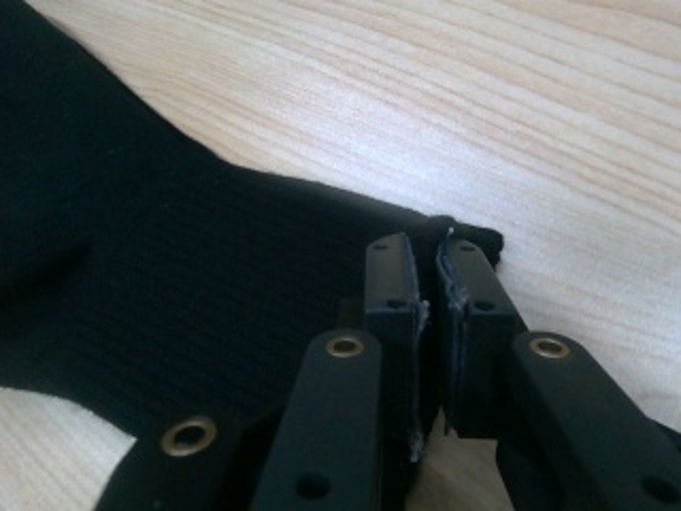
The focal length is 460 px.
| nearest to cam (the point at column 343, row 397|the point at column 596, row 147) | the point at column 343, row 397 |
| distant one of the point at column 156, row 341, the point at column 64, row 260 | the point at column 64, row 260 |
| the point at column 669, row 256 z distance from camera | 11.1 cm |
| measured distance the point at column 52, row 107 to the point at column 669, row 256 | 21.2 cm |
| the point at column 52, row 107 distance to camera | 18.2 cm |
